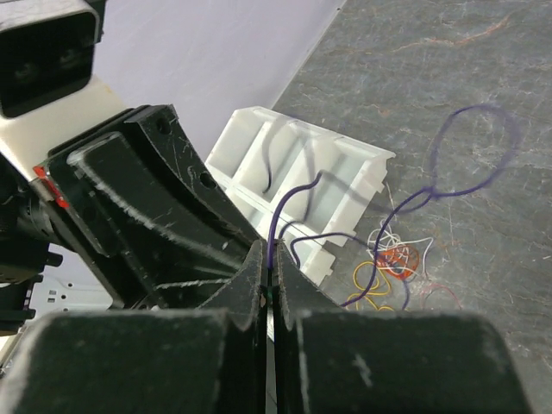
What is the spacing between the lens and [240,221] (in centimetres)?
16.7

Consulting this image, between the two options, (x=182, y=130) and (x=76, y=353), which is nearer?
(x=76, y=353)

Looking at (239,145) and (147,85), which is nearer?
(147,85)

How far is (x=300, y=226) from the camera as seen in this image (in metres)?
0.535

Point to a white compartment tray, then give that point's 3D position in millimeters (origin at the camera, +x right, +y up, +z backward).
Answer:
[297, 172], at (40, 58, -571)

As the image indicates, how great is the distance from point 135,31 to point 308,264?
0.517 meters

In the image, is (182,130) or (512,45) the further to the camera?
(512,45)

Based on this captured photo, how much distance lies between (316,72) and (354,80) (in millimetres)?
103

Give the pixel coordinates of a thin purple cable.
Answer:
[469, 191]

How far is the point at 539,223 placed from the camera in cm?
41.5

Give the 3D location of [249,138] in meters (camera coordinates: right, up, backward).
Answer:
(-0.056, 0.157, -0.766)

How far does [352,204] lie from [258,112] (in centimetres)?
33.0

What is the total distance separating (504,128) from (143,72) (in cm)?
62.6

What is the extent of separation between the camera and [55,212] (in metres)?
0.147

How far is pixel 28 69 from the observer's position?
0.128m

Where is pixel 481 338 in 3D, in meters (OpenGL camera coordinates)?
(0.020, -0.013, -0.032)

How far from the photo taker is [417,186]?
20.56 inches

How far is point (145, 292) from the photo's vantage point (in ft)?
0.564

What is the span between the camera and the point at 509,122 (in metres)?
0.471
